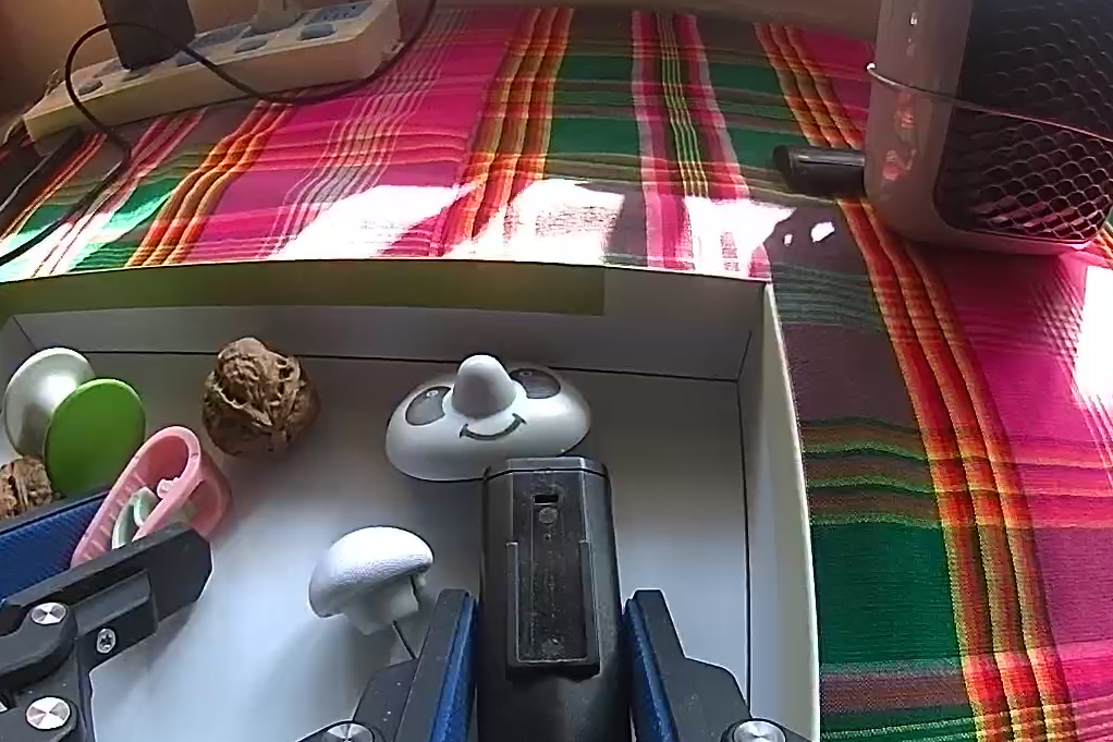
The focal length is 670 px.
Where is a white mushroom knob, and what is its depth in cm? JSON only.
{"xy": [369, 575], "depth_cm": 11.8}
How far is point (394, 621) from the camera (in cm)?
13.1
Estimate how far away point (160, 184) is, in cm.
25.2
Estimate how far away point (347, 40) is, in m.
0.28
